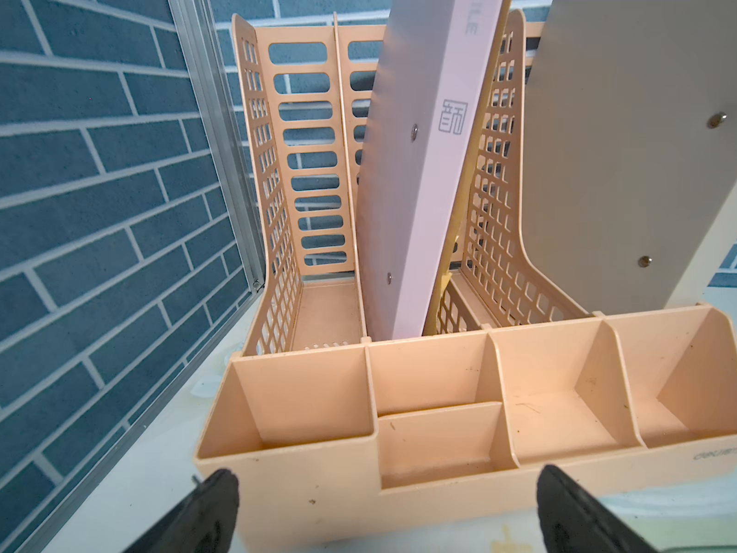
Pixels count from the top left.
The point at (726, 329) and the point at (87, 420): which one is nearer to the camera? point at (726, 329)
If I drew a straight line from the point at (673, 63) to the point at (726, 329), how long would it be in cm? 17
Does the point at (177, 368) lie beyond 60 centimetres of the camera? No
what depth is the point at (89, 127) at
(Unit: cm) 30
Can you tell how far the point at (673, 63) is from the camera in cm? 21
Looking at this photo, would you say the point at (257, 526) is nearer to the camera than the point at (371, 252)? Yes
